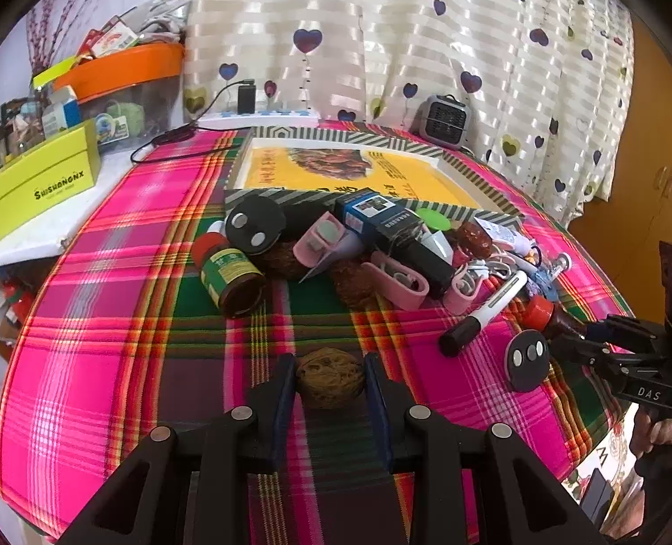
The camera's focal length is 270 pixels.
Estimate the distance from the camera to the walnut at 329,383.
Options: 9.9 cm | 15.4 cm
9.9 cm
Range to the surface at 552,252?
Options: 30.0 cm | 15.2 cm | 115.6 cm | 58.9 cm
30.0 cm
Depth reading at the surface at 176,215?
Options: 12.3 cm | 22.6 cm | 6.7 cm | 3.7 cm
22.6 cm
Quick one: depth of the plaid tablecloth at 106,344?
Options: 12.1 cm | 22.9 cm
12.1 cm
